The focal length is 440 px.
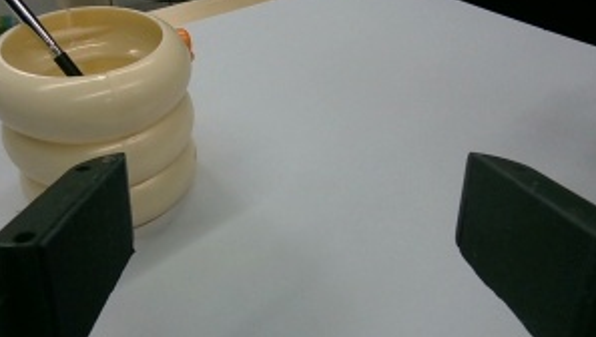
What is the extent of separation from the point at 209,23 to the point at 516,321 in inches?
15.48

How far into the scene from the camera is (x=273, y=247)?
248mm

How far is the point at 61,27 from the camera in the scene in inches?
9.25

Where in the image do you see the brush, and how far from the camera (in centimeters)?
[29, 19], 21.2 centimeters

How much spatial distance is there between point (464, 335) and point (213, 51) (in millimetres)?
321

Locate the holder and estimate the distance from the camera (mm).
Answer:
(89, 107), 181 mm

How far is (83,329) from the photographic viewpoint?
0.245ft

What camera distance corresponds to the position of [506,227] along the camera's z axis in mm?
90

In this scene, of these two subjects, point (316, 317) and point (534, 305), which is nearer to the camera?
point (534, 305)

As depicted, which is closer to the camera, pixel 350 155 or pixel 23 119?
pixel 23 119

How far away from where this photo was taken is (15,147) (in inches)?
7.91

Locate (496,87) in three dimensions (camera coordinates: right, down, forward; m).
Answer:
(0.186, -0.077, 0.422)

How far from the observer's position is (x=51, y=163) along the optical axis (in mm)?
199

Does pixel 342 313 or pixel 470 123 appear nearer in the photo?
pixel 342 313

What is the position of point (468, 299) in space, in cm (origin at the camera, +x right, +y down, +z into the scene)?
(8.9, 6.9, 24.0)

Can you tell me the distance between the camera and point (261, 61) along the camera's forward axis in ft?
1.36

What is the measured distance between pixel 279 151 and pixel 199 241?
9.7 centimetres

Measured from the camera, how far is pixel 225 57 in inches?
16.17

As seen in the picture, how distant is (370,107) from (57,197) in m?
0.32
